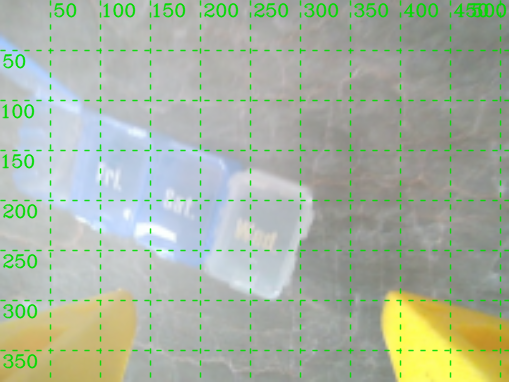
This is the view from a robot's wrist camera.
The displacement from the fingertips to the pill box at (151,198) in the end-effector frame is 4 centimetres to the left, 2 centimetres up and 3 centimetres forward.
